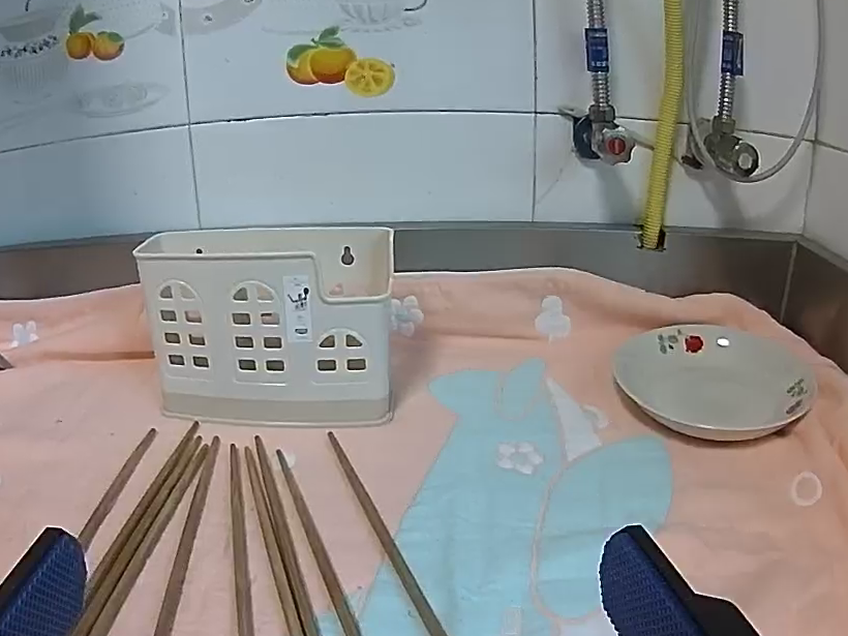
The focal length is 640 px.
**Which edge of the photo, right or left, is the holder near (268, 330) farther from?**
Right.

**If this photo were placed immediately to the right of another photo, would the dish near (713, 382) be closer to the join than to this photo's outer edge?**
No.

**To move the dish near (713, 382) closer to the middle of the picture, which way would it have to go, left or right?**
Left.

